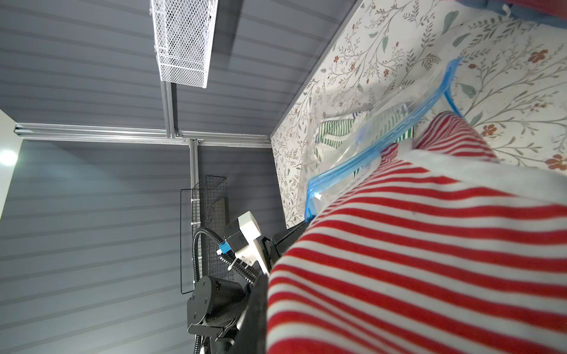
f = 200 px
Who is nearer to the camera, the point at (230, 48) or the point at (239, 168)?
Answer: point at (230, 48)
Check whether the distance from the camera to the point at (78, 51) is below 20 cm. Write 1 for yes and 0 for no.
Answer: 0
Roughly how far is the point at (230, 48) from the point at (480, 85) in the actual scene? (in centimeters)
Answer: 56.0
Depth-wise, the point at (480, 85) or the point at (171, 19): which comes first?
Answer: point at (480, 85)
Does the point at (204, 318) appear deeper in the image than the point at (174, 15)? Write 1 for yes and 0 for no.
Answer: 0
